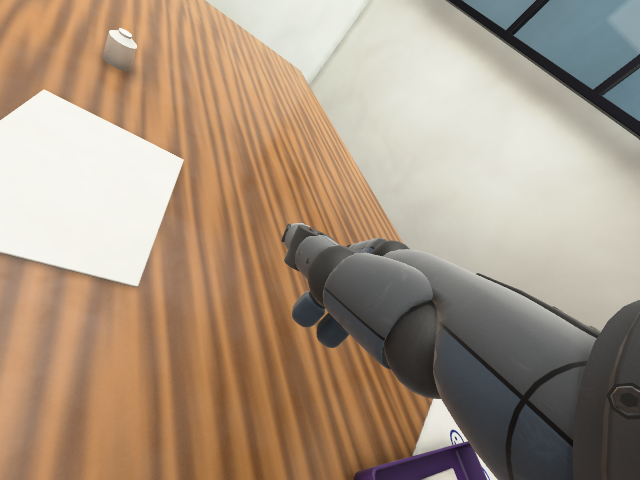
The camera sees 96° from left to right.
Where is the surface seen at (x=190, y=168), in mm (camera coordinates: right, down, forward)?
(-188, -104, 419)

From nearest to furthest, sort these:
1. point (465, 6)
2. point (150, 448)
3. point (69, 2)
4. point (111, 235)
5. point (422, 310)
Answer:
point (422, 310) → point (150, 448) → point (111, 235) → point (69, 2) → point (465, 6)

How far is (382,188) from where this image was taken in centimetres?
149.0

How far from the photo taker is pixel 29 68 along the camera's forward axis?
0.340 meters

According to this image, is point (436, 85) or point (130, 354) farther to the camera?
point (436, 85)

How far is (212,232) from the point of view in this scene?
0.373 m

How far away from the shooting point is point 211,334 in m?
0.291

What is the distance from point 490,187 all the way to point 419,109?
1.763ft

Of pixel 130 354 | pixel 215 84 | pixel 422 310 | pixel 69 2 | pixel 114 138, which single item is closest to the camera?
pixel 422 310

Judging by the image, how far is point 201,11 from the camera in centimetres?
87.6

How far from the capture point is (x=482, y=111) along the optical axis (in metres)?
1.195

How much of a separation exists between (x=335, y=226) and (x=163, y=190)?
33.7cm

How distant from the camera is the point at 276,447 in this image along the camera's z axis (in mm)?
267

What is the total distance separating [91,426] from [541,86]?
1473 mm

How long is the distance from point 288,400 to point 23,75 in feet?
1.542

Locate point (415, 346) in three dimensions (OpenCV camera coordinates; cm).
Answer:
(2.2, 2.4, 6.5)

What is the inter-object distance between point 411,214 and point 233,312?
1177 millimetres

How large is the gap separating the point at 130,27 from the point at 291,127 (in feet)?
1.250

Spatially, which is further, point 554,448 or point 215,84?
point 215,84

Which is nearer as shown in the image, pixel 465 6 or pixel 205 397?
pixel 205 397

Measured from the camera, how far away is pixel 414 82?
1441mm

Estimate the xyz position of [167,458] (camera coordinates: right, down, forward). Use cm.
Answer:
(-11.2, 16.1, 21.3)

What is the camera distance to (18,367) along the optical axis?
191 millimetres
